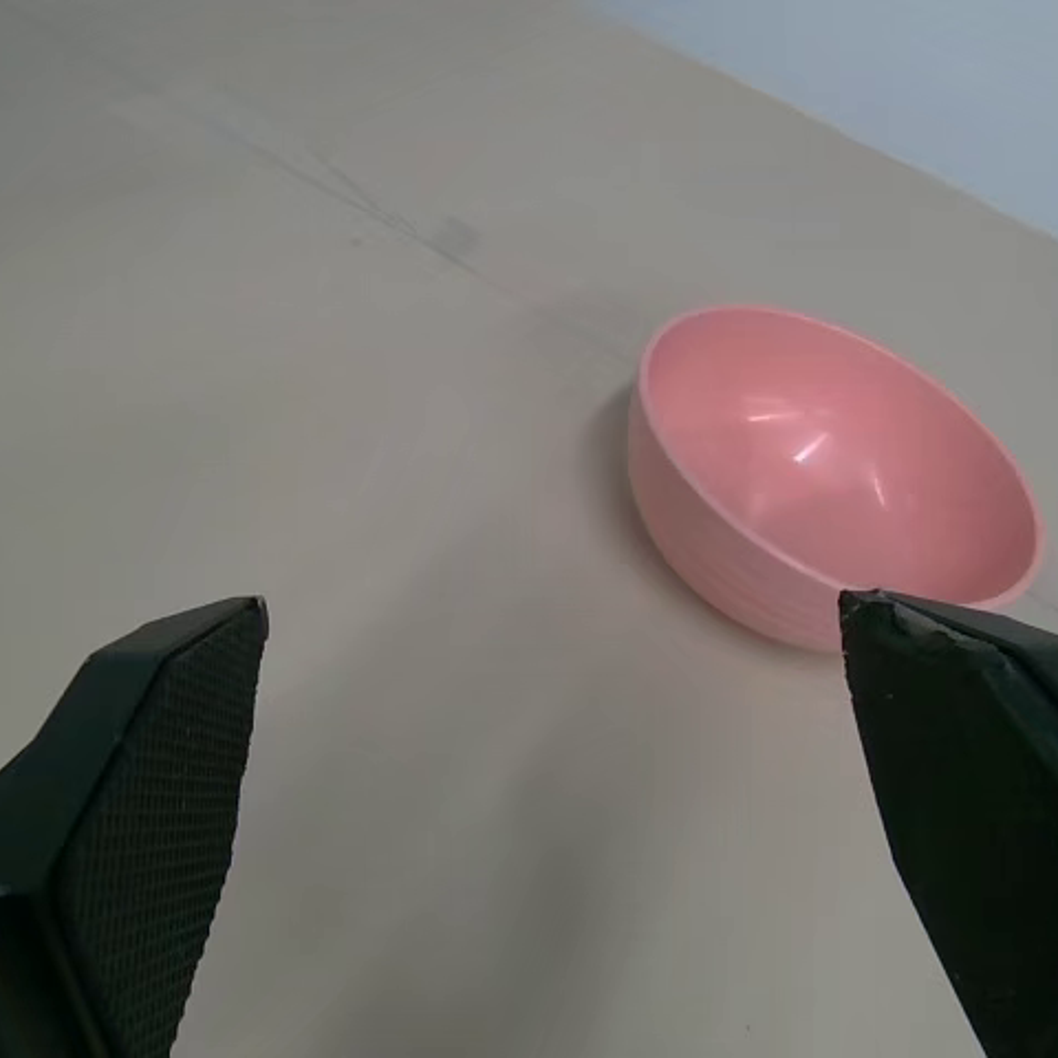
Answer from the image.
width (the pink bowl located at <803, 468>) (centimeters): 12.5
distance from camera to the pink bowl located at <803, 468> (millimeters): 325
